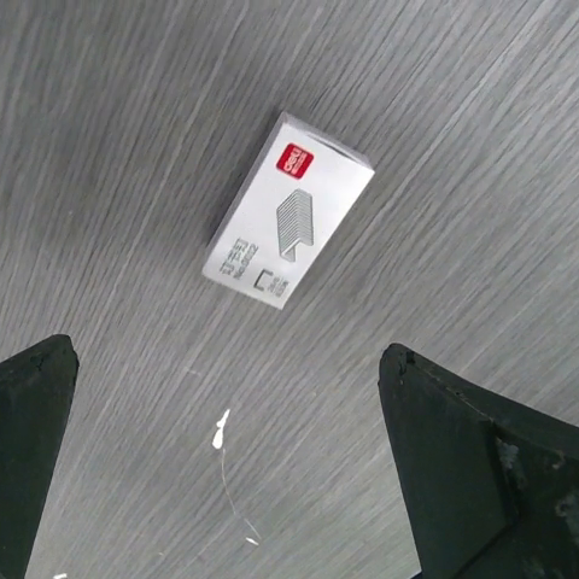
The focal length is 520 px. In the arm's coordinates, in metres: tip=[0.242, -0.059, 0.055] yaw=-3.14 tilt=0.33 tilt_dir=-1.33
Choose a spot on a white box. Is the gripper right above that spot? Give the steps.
White box: pixel (309, 177)
Going straight down, the gripper lands at: (234, 293)
Offset right in the image ≈ 0.021 m
Offset up in the image ≈ 0.041 m
Image right, in the arm's axes = (cos(yaw), sin(yaw)) = (cos(-3.14), sin(-3.14)) = (-1.000, -0.002)
Image up, in the arm's axes = (-sin(yaw), cos(yaw)) = (0.002, -1.000)
Move = offset right · image right + offset up · image up = 0.021 · (-1.000, -0.002) + 0.041 · (0.002, -1.000) = (-0.021, -0.041) m
New position = tip + move = (0.242, -0.059) + (-0.021, -0.041) = (0.221, -0.100) m
Length of the move = √((-0.021)² + (-0.041)²) = 0.046 m
Lined up (within 0.02 m)? 0.046 ≥ 0.02, so no
